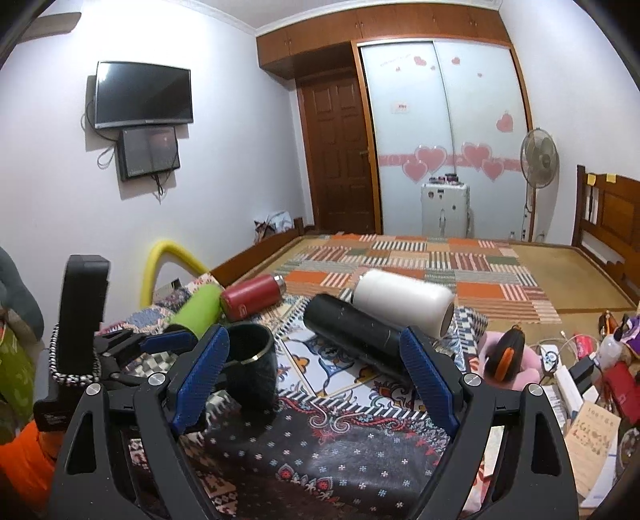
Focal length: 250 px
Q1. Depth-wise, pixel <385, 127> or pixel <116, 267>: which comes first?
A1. Pixel <116, 267>

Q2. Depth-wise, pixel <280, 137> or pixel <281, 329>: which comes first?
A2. Pixel <281, 329>

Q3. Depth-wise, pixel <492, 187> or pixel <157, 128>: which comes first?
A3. Pixel <157, 128>

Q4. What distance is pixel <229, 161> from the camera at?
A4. 1.8m

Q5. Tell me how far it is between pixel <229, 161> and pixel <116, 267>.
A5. 1.2m

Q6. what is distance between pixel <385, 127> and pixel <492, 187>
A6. 1.1m

